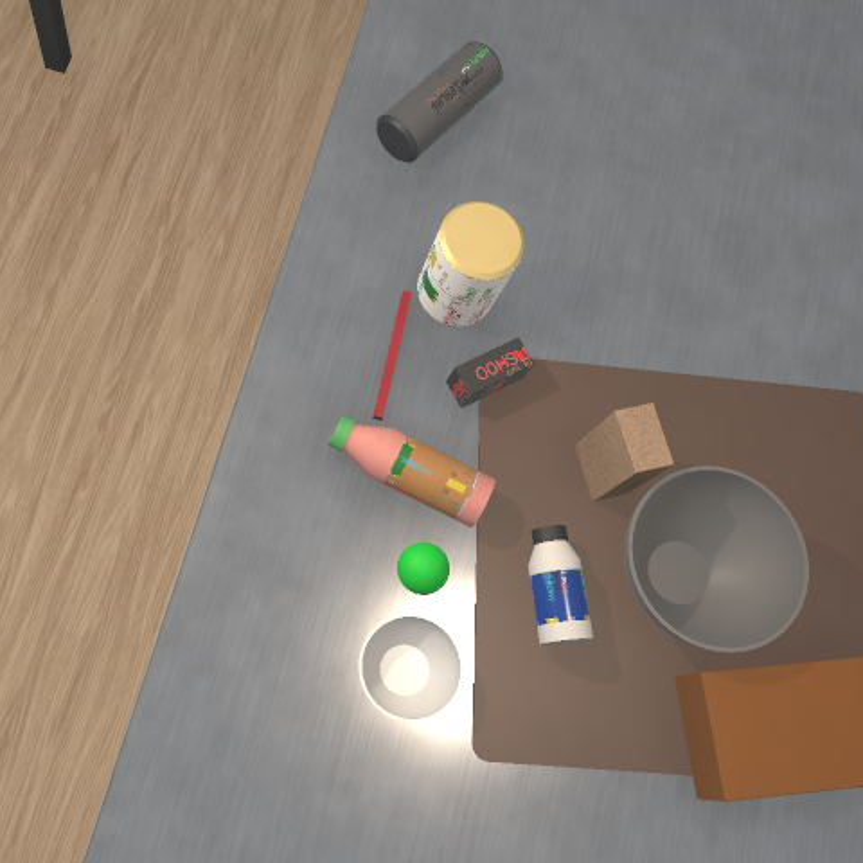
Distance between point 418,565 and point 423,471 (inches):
3.1
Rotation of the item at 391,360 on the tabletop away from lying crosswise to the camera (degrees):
78
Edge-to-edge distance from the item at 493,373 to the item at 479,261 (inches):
1.5
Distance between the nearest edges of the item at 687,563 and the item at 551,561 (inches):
1.4
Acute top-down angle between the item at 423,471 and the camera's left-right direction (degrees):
24
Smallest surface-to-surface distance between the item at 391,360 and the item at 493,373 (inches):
1.9
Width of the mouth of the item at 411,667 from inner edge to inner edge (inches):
3.2
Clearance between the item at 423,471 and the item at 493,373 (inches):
2.2
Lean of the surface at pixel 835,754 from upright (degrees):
90
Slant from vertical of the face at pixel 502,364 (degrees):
90
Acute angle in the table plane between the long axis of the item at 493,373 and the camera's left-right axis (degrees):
30
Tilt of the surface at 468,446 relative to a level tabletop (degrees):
2
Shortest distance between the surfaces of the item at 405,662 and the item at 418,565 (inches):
0.8
